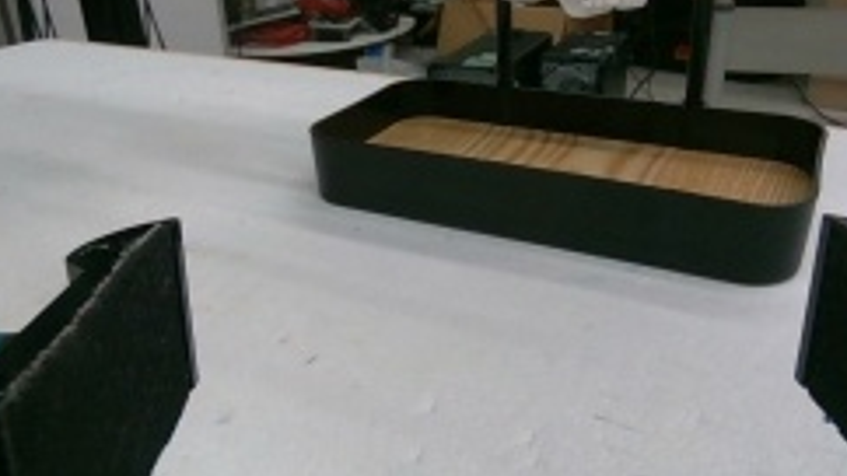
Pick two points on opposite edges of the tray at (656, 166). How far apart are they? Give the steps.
Actual size ≈ 18.5 cm
Edge pixels: (317, 152), (815, 205)
Size in the image = √((815 - 317)² + (205 - 152)²) = 501 px
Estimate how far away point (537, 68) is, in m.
1.784
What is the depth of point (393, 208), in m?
0.312
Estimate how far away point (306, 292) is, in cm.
26.4
